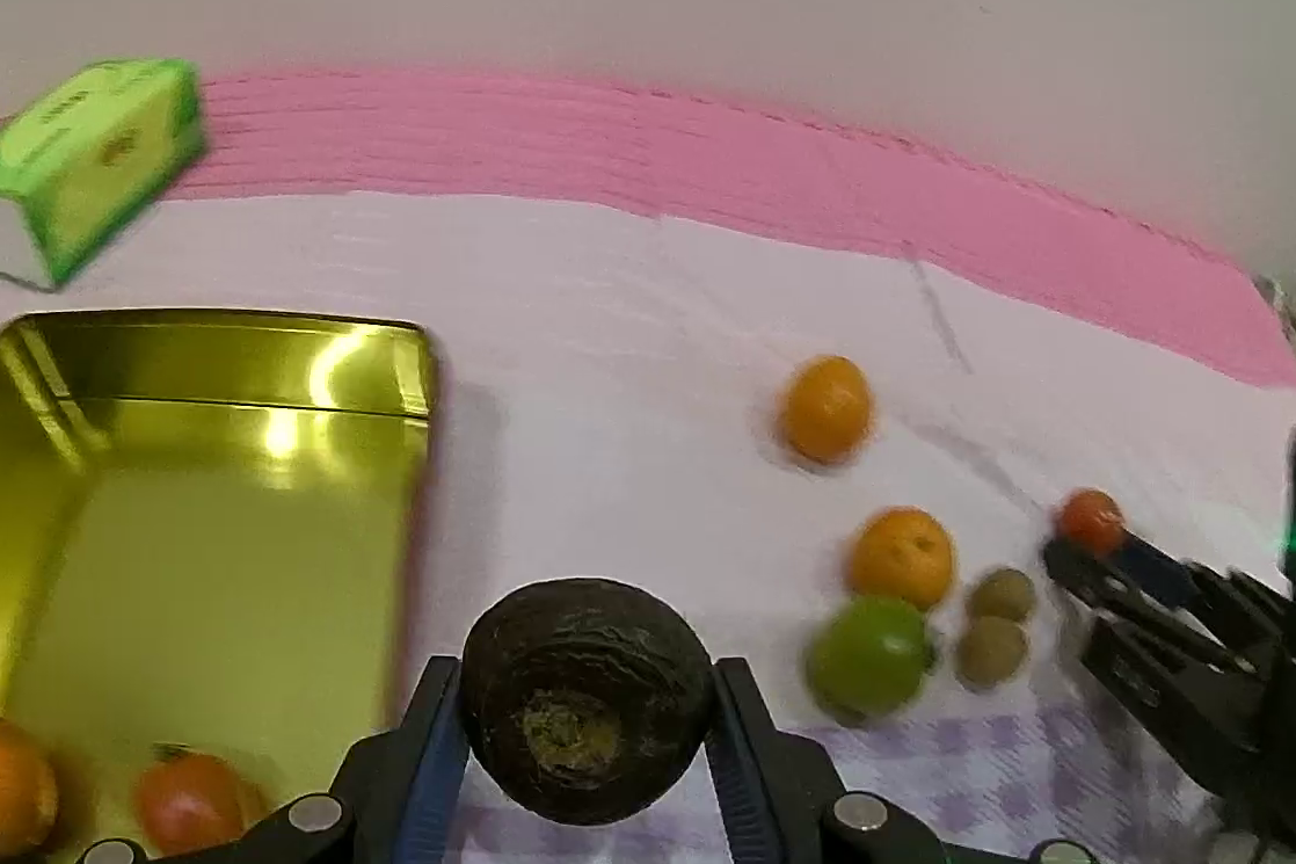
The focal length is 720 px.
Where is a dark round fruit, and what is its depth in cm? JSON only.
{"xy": [583, 688], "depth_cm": 10.7}
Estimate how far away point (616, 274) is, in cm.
31.0
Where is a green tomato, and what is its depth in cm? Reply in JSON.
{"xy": [867, 661], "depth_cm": 19.0}
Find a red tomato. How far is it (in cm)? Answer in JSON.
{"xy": [1092, 520], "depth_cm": 24.3}
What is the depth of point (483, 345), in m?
0.28
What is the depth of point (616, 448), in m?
0.26
